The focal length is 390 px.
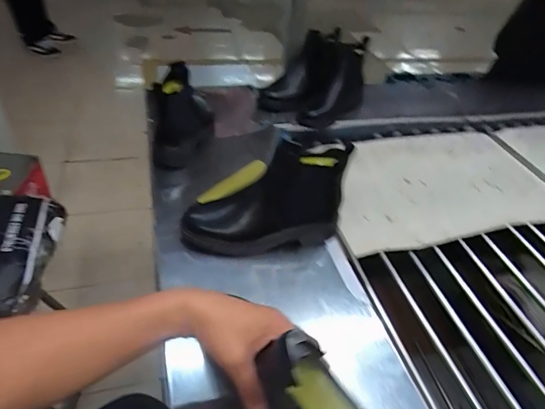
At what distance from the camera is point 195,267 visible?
2.119 ft

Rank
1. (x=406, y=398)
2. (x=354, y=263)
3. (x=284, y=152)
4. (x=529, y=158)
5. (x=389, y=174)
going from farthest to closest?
(x=529, y=158)
(x=389, y=174)
(x=354, y=263)
(x=284, y=152)
(x=406, y=398)

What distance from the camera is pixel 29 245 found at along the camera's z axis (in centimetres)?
81.6

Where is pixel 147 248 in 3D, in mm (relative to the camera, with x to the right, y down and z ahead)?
(-508, 181, 1602)

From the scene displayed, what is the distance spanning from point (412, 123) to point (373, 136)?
0.135 metres

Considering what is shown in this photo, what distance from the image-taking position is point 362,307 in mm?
588

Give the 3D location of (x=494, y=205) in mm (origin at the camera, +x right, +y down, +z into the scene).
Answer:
(471, 3, 838)

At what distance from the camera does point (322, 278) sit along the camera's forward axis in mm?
623

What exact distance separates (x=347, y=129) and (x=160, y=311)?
2.495 feet

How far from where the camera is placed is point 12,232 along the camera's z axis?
819mm

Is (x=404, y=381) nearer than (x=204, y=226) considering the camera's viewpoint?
Yes

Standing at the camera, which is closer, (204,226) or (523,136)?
(204,226)

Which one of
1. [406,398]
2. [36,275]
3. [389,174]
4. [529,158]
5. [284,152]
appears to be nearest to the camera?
[406,398]

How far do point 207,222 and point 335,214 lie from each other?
0.215 meters

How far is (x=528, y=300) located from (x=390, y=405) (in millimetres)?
614

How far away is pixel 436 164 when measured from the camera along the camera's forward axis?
3.060ft

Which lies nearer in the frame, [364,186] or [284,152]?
[284,152]

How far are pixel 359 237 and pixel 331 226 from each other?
0.133m

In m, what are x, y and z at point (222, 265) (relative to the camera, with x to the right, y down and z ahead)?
(-0.082, 0.100, 0.646)

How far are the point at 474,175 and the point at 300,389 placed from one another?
0.770m

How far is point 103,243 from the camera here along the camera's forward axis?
5.145 ft

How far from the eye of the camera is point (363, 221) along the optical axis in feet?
2.687

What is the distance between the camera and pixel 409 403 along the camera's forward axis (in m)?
0.493
